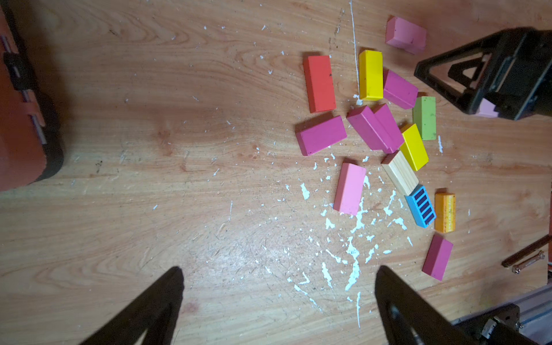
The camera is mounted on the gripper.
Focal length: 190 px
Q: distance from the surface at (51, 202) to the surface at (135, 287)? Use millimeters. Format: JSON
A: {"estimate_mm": 102}
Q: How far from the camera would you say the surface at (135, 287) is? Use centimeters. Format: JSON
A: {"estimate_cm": 18.9}
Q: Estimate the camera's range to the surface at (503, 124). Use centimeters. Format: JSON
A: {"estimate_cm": 37.2}
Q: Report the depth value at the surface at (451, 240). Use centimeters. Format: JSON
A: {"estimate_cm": 33.6}
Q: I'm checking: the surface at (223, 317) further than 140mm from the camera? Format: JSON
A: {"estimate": true}
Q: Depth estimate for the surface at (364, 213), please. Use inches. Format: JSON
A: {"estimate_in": 10.8}
